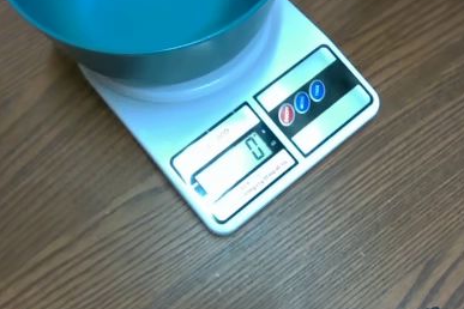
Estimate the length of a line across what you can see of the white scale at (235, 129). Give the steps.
Actual span ≈ 15.0 cm
Edge pixels: (151, 156), (313, 25)
Span in the image = √((313 - 151)² + (156 - 25)²) = 208 px
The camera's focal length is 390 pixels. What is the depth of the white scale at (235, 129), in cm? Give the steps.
Distance from the camera = focal length · actual span / span in the image = 390 · 15.0 / 208 = 28.1 cm
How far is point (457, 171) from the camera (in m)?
0.274
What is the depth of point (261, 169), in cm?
25.8
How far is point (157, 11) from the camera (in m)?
0.265
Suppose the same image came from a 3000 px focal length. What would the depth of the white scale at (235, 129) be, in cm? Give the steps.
Distance from the camera = focal length · actual span / span in the image = 3000 · 15.0 / 208 = 216.3 cm
